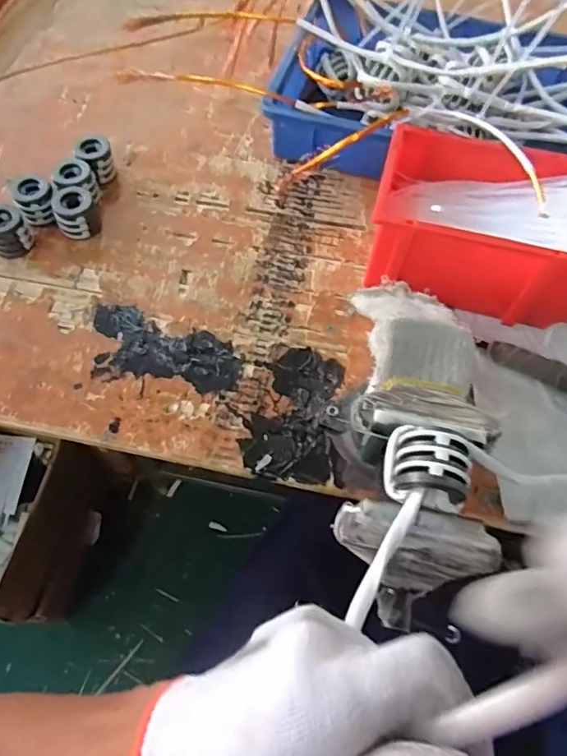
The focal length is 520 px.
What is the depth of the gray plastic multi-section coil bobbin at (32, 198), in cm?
63.0
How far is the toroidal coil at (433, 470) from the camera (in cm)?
35.9
